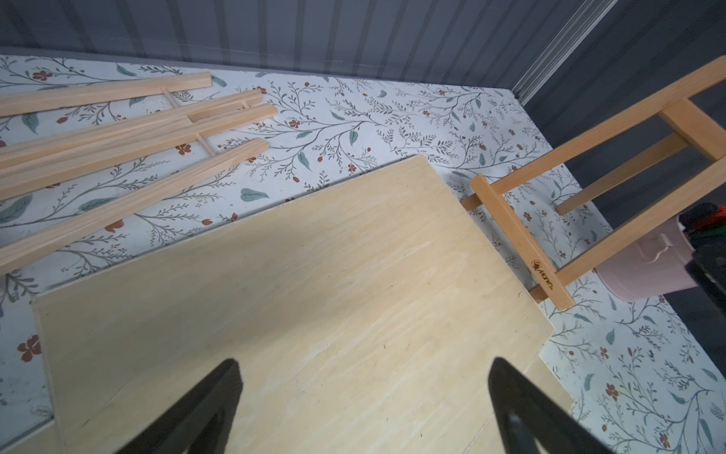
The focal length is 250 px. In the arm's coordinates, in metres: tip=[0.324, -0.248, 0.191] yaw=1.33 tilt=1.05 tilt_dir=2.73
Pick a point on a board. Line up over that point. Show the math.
Board: pixel (364, 303)
Spot straight below the gripper: (309, 384)
Error right in the picture: about 0.052 m
Error up in the picture: about 0.074 m
Picture right, in the arm's axes = (cos(yaw), sin(yaw)) = (cos(1.33), sin(1.33)) = (0.238, 0.971)
Picture up, in the arm's axes = (-sin(yaw), cos(yaw)) = (-0.971, 0.238)
Move = error right * picture right + error up * picture up = 0.052 * (0.238, 0.971) + 0.074 * (-0.971, 0.238) = (-0.059, 0.068) m
Goal = tip + move = (0.324, -0.248) + (-0.059, 0.068) = (0.265, -0.180) m
Length of the move = sqrt((-0.059)^2 + 0.068^2) = 0.090 m
Already lined up (within 0.02 m)? 0.090 >= 0.02, so no
